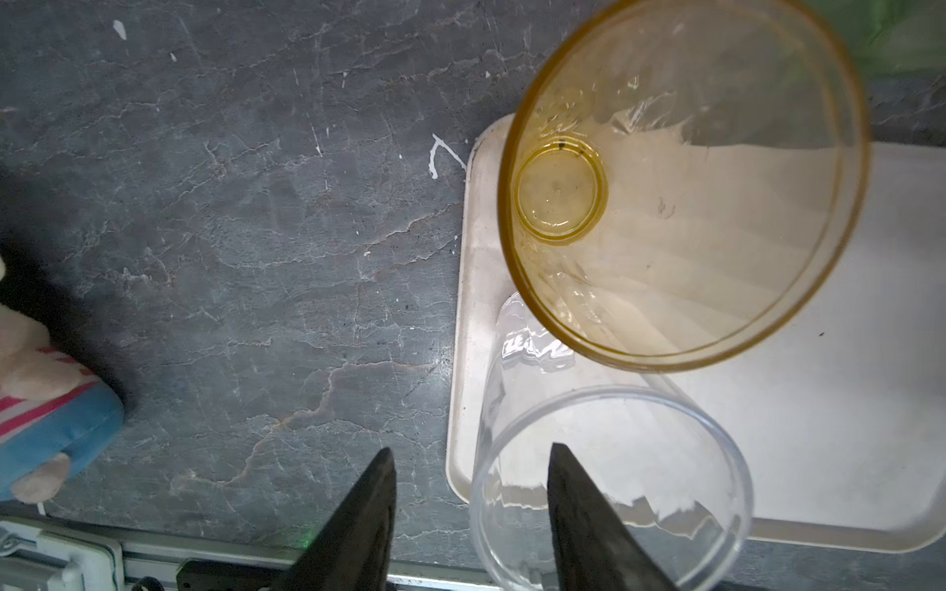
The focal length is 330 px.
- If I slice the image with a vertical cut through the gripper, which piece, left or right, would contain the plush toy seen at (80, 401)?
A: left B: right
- A
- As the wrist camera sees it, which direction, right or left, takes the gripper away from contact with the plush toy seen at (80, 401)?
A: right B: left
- A
